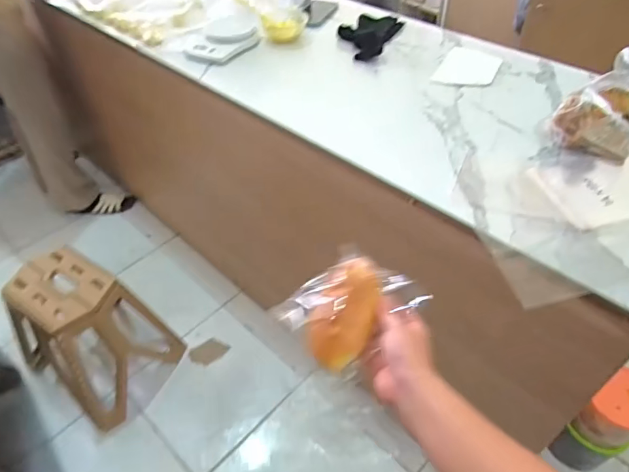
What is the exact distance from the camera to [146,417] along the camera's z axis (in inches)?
51.11

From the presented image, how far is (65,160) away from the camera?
65.90 inches

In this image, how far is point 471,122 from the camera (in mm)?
852

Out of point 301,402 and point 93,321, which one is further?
point 301,402

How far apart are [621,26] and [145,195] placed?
6.410ft

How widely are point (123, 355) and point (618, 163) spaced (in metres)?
1.22

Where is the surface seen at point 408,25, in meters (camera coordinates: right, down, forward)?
(0.236, -0.532, 1.138)

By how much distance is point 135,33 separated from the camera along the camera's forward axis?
110.6 cm

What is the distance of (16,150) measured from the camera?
1995mm

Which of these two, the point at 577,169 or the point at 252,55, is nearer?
the point at 577,169

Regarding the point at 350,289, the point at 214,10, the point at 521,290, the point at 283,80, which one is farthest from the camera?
the point at 214,10

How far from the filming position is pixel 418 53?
102.9 cm

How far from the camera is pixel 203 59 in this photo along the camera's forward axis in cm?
102.8

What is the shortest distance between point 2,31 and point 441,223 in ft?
4.47

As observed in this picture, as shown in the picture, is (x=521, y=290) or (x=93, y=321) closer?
(x=521, y=290)

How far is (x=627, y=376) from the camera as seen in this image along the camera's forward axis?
1.01 m

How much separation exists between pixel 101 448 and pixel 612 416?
4.104ft

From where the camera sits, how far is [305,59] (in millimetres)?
1060

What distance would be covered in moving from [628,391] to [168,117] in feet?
4.79

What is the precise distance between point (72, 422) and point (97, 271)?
0.43 m

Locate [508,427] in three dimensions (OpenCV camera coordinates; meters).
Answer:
(0.321, 0.317, 0.758)

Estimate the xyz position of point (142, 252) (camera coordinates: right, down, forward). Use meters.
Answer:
(-0.631, 0.058, 1.653)

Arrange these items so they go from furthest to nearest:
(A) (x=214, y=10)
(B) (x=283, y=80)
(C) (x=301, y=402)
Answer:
(C) (x=301, y=402) → (A) (x=214, y=10) → (B) (x=283, y=80)
